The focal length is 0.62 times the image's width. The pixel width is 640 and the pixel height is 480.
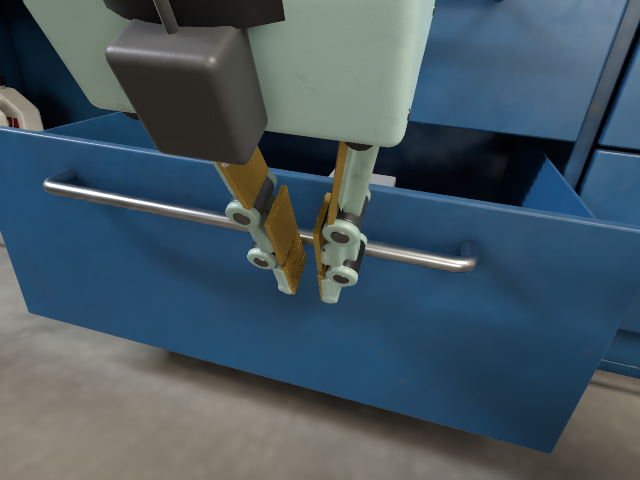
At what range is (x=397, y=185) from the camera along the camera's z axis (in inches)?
31.00

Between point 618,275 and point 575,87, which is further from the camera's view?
point 575,87

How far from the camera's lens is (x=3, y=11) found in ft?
3.843

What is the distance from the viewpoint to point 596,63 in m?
0.430

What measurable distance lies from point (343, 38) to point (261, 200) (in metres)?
0.143

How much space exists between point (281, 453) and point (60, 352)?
34.7cm

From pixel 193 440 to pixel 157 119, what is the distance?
446 mm

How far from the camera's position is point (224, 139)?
11.3 cm

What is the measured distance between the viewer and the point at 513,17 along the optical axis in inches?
16.98

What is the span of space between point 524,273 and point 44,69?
1460mm

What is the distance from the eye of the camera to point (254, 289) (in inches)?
15.24

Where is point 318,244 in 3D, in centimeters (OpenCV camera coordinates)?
(-0.1, 0.3, 23.7)

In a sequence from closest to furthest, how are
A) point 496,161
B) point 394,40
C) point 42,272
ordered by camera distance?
point 394,40, point 42,272, point 496,161

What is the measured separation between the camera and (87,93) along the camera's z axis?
0.476 feet

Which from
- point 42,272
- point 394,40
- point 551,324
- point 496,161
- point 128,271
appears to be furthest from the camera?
point 496,161

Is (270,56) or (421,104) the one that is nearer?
(270,56)

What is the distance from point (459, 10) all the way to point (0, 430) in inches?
27.28

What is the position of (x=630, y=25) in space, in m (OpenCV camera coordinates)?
(0.321, -0.222, 0.418)

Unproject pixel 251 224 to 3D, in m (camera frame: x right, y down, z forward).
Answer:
(-0.040, -0.009, 0.237)

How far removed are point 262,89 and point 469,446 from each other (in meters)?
0.497

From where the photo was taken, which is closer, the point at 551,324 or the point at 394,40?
the point at 394,40

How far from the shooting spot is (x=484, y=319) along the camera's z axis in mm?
334

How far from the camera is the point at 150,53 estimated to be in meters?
0.097
